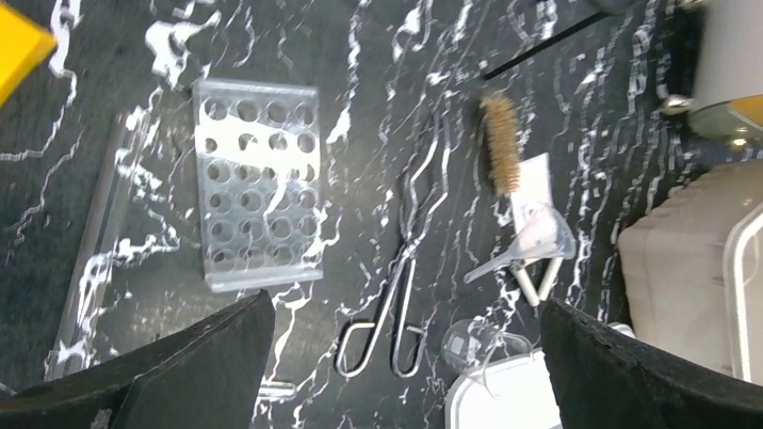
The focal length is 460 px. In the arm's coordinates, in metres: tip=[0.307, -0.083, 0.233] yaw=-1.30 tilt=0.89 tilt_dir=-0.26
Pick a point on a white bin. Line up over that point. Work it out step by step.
White bin: at (736, 255)
Spot straight below the gripper: (245, 232)
Offset right in the image ≈ 0.404 m
Offset up in the image ≈ -0.030 m
Image right, in the arm's axes = (cos(yaw), sin(yaw)) = (cos(-1.30), sin(-1.30)) = (0.267, -0.964)
Image up, in the arm's axes = (-sin(yaw), cos(yaw)) = (0.964, 0.267)
Move = offset right × image right + offset up × image up = 0.404 × (0.267, -0.964) + (-0.030) × (0.964, 0.267) = (0.079, -0.397) m
Goal = tip + move = (0.307, -0.083) + (0.079, -0.397) = (0.386, -0.480) m
Distance to move = √(0.079² + (-0.397)²) = 0.405 m
Lined up to begin with (within 0.02 m)? 0.405 ≥ 0.02, so no
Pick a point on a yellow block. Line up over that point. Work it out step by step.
Yellow block: at (9, 43)
Spot straight below the gripper: (245, 232)
Offset right in the image ≈ -0.119 m
Offset up in the image ≈ 0.109 m
Image right, in the arm's axes = (cos(yaw), sin(yaw)) = (cos(-1.30), sin(-1.30)) = (0.267, -0.964)
Image up, in the arm's axes = (-sin(yaw), cos(yaw)) = (0.964, 0.267)
Move = offset right × image right + offset up × image up = -0.119 × (0.267, -0.964) + 0.109 × (0.964, 0.267) = (0.073, 0.144) m
Goal = tip + move = (0.307, -0.083) + (0.073, 0.144) = (0.380, 0.061) m
Distance to move = √(0.073² + 0.144²) = 0.161 m
Lined up to begin with (within 0.02 m)? 0.161 ≥ 0.02, so no
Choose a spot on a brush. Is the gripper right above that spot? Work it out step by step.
Brush: at (499, 111)
Spot straight below the gripper: (245, 232)
Offset right in the image ≈ 0.218 m
Offset up in the image ≈ 0.098 m
Image right, in the arm's axes = (cos(yaw), sin(yaw)) = (cos(-1.30), sin(-1.30)) = (0.267, -0.964)
Image up, in the arm's axes = (-sin(yaw), cos(yaw)) = (0.964, 0.267)
Move = offset right × image right + offset up × image up = 0.218 × (0.267, -0.964) + 0.098 × (0.964, 0.267) = (0.153, -0.184) m
Goal = tip + move = (0.307, -0.083) + (0.153, -0.184) = (0.460, -0.267) m
Distance to move = √(0.153² + (-0.184)²) = 0.239 m
Lined up (within 0.02 m)? 0.239 ≥ 0.02, so no
